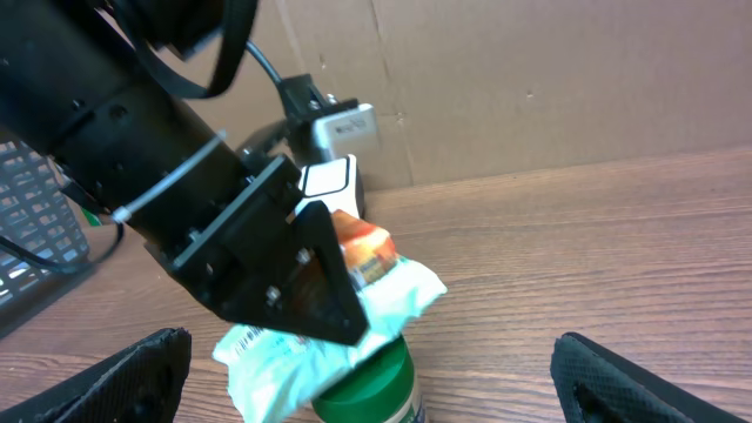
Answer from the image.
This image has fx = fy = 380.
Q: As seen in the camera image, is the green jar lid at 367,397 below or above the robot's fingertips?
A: In the camera image, the green jar lid at 367,397 is below the robot's fingertips.
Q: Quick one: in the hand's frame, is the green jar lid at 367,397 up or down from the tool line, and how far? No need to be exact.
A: It's 9 centimeters down in the gripper's frame.
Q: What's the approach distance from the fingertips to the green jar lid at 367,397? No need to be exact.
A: I'd say 6 centimeters.
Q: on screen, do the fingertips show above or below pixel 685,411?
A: In the photo, the fingertips are above pixel 685,411.
